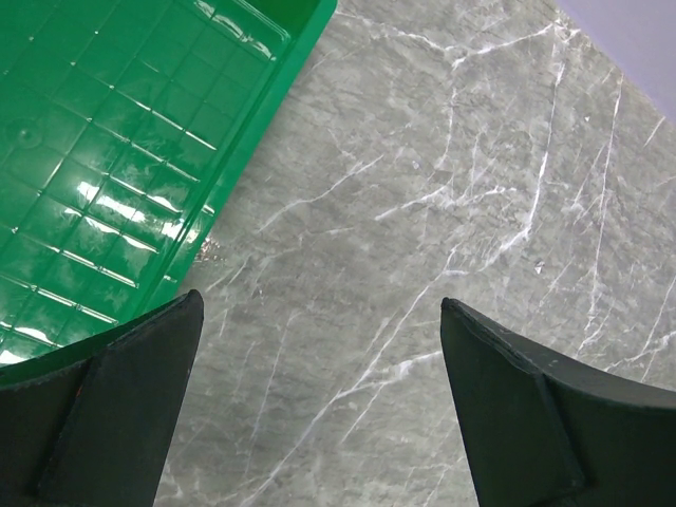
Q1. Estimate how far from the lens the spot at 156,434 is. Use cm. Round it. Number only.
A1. 11

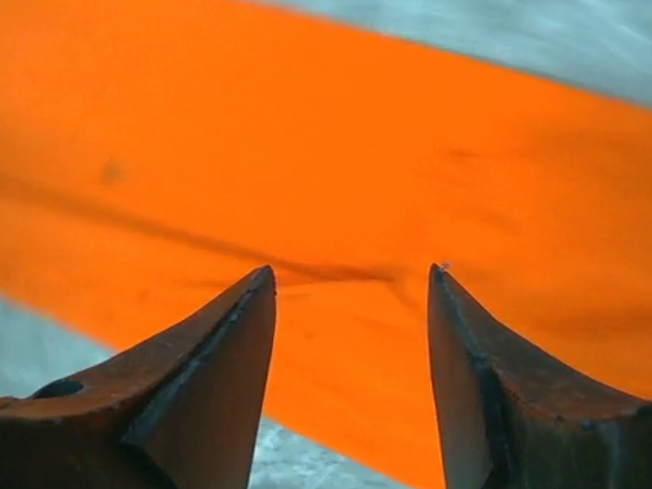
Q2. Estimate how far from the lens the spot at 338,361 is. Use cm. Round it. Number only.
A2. 30

